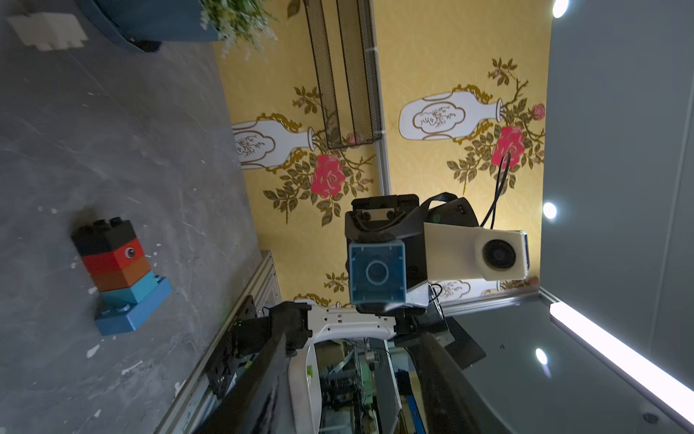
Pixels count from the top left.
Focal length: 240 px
Measuring sideways from the blue plant pot at (136, 23), which edge of the frame, left or right, could a ruler reach in the shortest distance? left
Suppose the picture is rotated 270 degrees clockwise. Is the blue plant pot at (136, 23) then in the bottom or top half? bottom
